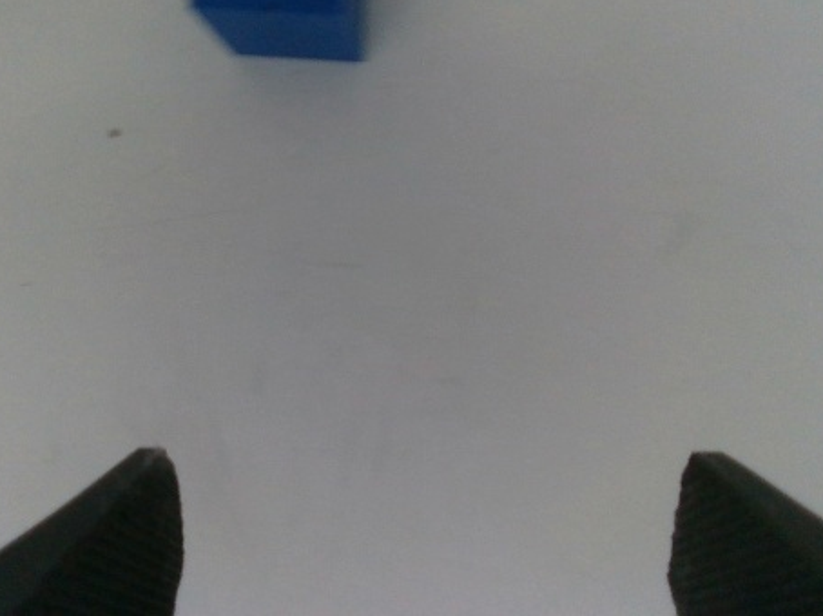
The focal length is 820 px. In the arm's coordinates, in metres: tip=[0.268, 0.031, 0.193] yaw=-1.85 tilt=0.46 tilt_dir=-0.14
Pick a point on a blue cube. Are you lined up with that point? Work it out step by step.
Blue cube: at (280, 9)
Going straight down, the gripper lands at: (433, 434)
Offset right in the image ≈ -0.047 m
Offset up in the image ≈ 0.136 m
Image right, in the arm's axes = (cos(yaw), sin(yaw)) = (cos(-1.85), sin(-1.85)) = (-0.276, -0.961)
Image up, in the arm's axes = (-sin(yaw), cos(yaw)) = (0.961, -0.276)
Move = offset right × image right + offset up × image up = -0.047 × (-0.276, -0.961) + 0.136 × (0.961, -0.276) = (0.144, 0.008) m
Goal = tip + move = (0.268, 0.031) + (0.144, 0.008) = (0.412, 0.039) m
Length of the move = √(0.144² + 0.008²) = 0.144 m
Lined up (within 0.02 m)? 0.144 ≥ 0.02, so no
